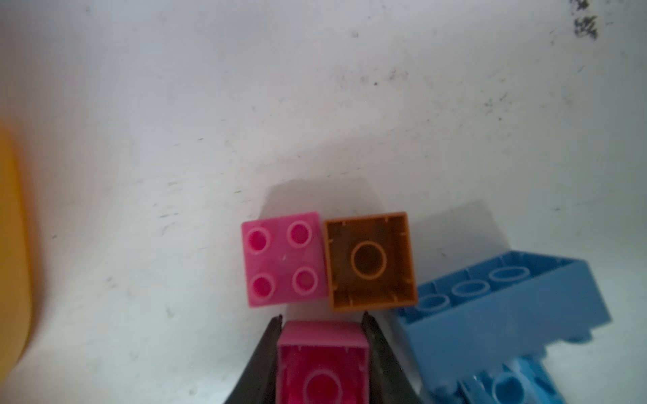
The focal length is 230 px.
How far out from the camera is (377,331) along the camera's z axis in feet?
0.28

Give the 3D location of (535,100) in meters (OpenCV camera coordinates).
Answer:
(0.105, -0.045, 0.111)

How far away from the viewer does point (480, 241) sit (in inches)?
4.13

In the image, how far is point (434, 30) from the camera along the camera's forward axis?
117 mm

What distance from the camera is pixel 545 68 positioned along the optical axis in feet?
0.37

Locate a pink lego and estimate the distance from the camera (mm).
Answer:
(323, 363), 77 mm

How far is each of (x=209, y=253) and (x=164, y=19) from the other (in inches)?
4.75

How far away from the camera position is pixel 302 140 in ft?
0.37

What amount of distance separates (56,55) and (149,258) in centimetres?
11.8

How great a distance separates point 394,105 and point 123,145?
0.14 m

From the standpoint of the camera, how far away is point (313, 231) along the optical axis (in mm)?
90

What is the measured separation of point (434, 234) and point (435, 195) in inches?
0.67

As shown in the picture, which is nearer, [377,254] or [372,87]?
[377,254]

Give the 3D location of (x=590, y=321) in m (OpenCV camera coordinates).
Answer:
(0.087, 0.037, 0.073)

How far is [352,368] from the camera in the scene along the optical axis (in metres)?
0.08

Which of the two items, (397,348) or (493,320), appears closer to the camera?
(493,320)

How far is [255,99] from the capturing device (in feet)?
0.38

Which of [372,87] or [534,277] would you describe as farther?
[372,87]
